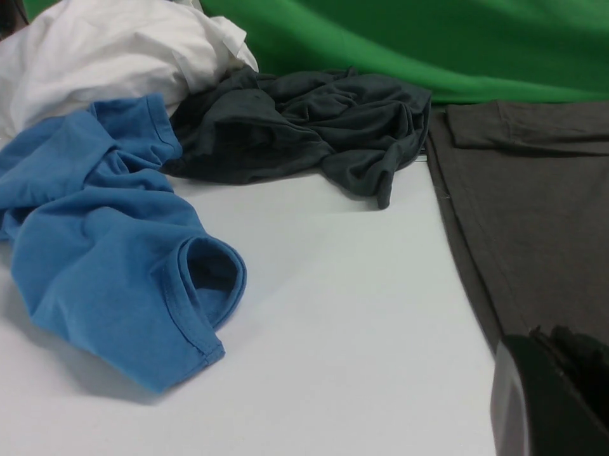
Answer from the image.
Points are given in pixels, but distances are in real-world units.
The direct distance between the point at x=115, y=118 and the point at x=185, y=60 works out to 0.080m.
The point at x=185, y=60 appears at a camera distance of 0.506m.
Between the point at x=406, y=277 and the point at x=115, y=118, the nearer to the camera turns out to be the point at x=406, y=277.
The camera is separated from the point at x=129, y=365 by 0.309m.
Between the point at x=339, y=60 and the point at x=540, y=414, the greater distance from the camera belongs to the point at x=339, y=60.
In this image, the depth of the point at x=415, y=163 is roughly 0.532m.
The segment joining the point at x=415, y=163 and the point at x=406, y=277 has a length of 0.170m.
